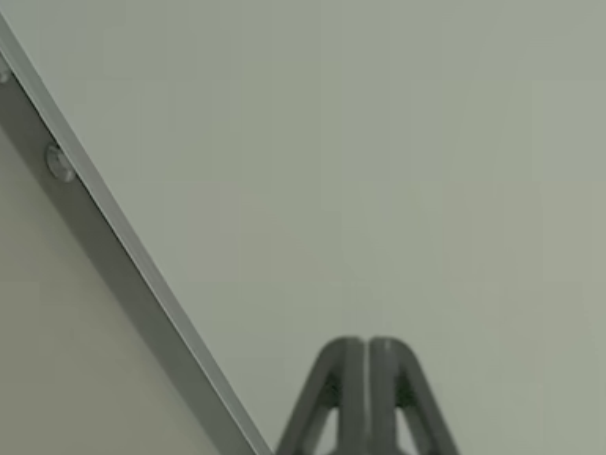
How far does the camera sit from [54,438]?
670 mm

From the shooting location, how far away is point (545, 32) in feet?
1.776

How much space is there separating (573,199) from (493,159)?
0.234ft

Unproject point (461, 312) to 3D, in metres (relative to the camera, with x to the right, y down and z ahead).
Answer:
(0.144, 0.075, 0.679)

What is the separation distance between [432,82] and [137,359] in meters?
0.425

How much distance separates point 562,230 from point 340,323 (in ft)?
0.712

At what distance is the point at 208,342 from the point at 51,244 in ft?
0.574

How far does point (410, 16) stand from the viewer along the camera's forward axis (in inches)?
21.98

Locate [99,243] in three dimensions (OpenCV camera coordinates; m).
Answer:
(-0.206, 0.017, 0.799)

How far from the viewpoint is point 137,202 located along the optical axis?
0.696 meters

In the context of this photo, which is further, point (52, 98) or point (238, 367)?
point (238, 367)

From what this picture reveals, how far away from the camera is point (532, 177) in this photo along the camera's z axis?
1.965 ft

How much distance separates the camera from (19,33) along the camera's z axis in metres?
0.638

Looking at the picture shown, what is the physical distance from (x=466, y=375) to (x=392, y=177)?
8.55 inches

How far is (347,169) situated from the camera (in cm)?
63.2

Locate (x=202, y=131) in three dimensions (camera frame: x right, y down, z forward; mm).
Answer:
(-80, -78, 646)

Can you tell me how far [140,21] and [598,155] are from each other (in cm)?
36.0

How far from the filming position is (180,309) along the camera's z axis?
0.750 metres

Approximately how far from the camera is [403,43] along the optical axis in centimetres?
57.0
